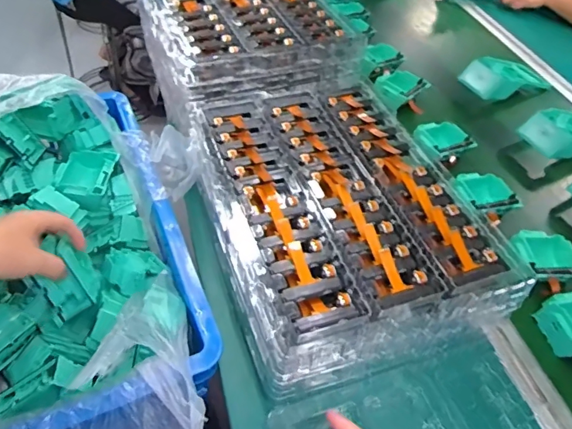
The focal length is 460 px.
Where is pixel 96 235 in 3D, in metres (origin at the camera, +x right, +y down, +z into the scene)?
(-0.248, 0.027, 0.600)

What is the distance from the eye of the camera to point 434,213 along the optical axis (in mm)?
517

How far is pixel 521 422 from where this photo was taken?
47.2cm

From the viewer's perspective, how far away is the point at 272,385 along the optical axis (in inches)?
17.99

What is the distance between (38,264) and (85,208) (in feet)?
0.56

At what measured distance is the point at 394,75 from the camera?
0.85 metres

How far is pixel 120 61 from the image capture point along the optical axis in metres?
1.68

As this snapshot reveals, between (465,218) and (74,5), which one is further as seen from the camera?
(74,5)

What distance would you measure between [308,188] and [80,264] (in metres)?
0.27

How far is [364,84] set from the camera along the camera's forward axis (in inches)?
27.27

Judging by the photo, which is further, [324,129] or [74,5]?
[74,5]

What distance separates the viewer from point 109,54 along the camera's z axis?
171.4 centimetres

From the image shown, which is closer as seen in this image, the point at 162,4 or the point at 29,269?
the point at 29,269

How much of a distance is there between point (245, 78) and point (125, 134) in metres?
0.18

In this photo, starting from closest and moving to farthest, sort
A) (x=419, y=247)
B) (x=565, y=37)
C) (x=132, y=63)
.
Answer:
(x=419, y=247)
(x=565, y=37)
(x=132, y=63)

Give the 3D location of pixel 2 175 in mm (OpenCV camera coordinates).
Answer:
(-363, -50, 581)

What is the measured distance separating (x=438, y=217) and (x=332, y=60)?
0.30m

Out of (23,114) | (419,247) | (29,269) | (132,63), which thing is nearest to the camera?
(29,269)

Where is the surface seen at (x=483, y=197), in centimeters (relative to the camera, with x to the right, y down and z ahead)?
(28.4, -2.5, 68.3)

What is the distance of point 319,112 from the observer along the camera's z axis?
635mm

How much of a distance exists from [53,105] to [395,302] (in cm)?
48.2

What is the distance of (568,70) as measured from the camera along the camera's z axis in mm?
1164

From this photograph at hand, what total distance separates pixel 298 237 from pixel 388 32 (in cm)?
98.9
